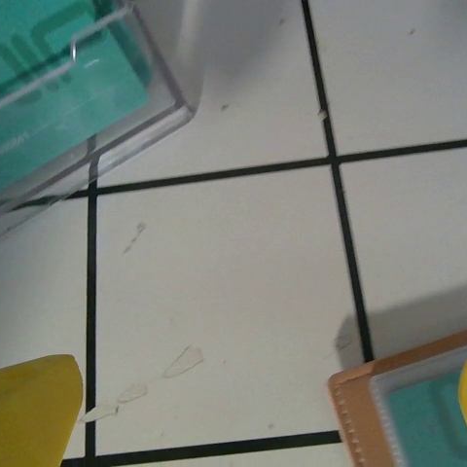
**Question:** Q: how far are the fingertips from the box near (42, 97)?
**Answer:** 12.6 centimeters

